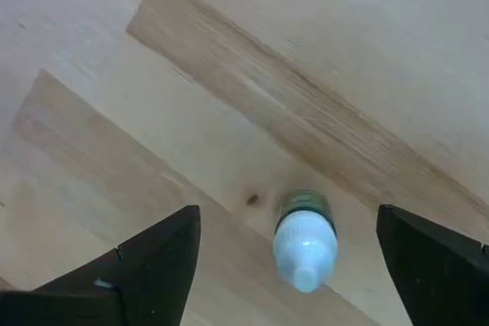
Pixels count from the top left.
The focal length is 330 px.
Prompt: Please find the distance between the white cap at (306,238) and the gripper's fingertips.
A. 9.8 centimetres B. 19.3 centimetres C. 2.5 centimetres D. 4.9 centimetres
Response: C

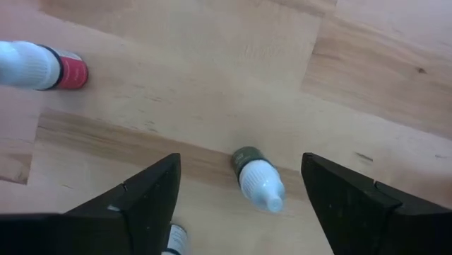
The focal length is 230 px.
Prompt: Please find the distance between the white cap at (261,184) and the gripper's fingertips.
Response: 1.8 centimetres.

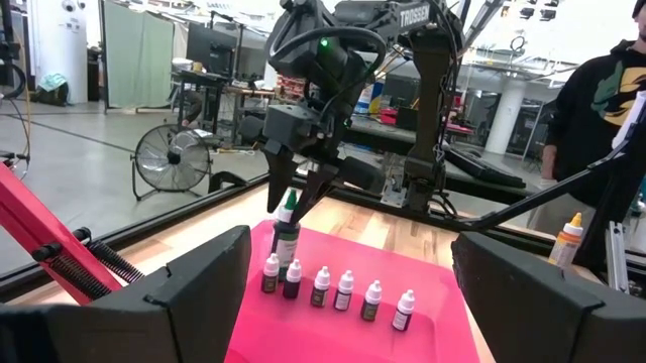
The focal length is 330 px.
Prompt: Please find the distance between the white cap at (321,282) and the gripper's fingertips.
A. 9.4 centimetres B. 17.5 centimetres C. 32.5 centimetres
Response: C

